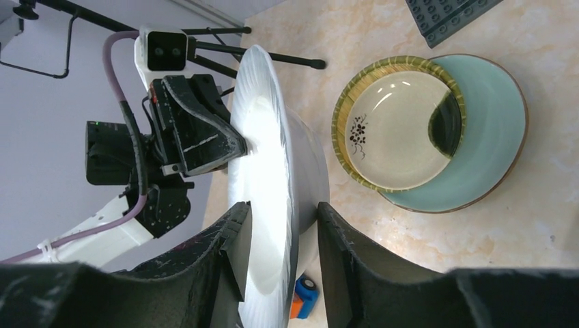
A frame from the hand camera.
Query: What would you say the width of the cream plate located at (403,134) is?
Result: Side to side, the width of the cream plate located at (403,134) is about 14.8cm.
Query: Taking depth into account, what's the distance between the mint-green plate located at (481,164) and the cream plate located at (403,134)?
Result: The real-world distance between the mint-green plate located at (481,164) and the cream plate located at (403,134) is approximately 10.0cm.
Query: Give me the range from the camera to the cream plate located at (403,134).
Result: The cream plate located at (403,134) sits 38.8cm from the camera.
